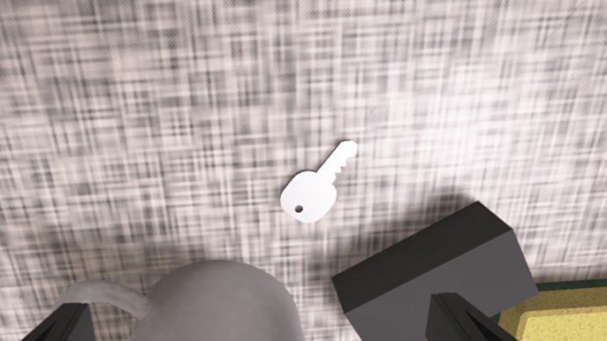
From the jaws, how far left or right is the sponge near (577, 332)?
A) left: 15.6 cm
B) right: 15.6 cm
B)

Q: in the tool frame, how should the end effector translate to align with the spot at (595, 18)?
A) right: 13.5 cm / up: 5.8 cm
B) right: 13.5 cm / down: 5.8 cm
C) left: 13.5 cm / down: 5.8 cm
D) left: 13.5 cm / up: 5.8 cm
A)

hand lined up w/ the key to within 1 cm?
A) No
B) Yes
A)

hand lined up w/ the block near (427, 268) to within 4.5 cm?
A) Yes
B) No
B)

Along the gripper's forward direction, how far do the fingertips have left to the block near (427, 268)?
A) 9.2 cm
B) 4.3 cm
A)

